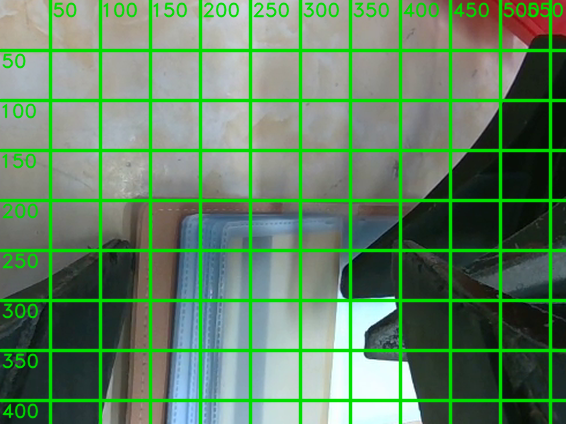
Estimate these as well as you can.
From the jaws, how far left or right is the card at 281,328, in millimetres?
right 8 mm
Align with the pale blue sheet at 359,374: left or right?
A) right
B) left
A
